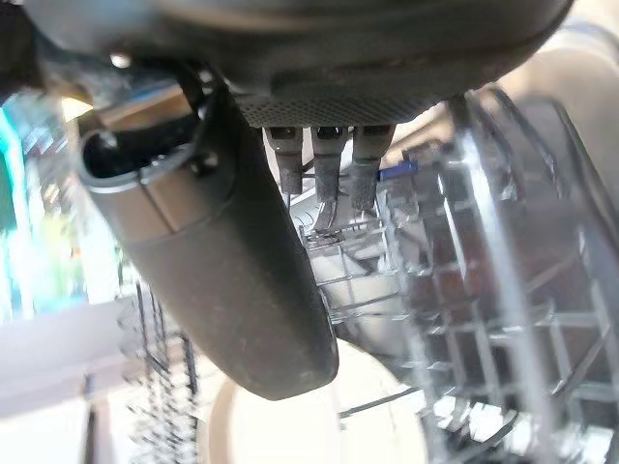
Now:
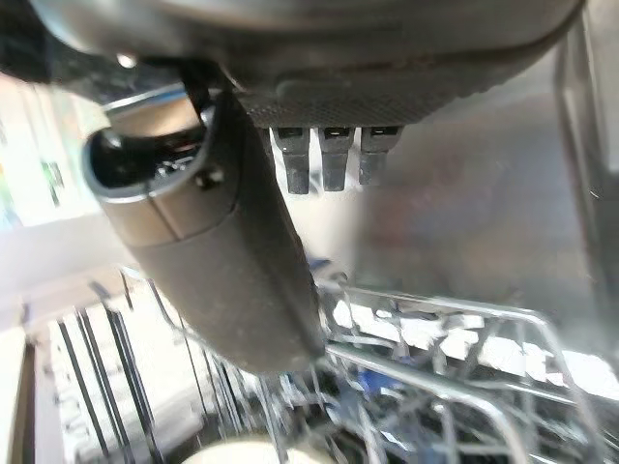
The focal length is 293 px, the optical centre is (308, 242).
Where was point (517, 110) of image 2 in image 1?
[533, 215]
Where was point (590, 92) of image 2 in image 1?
[591, 200]
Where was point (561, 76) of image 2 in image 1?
[564, 190]
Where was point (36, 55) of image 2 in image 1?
on the gripper
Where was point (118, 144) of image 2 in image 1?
on the gripper
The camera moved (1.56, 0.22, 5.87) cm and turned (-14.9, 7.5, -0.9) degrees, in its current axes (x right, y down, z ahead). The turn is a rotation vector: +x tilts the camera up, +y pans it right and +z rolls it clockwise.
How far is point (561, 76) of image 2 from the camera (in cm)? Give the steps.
Same point in image 1: (564, 190)
Lens distortion: small
With the camera's turn undone = (564, 190) rotated by (14.9, -7.5, 0.9) degrees = (520, 119)
Disparity in y = 119 - 76 = 43 px
Pixels from centre = 119 - 242 = -123 px
Depth = (focal length * move down - pixels from centre * move ahead) / disparity = (293 * 0.22 - (-123) * 5.87) / 43 = (64.46 - (-722.01)) / 43 = 786.47 / 43 = 18.3 cm
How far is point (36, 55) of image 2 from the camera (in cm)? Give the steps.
Same point in image 1: it moves with the camera, so can't triangulate
Depth by eye: about 4.6 cm
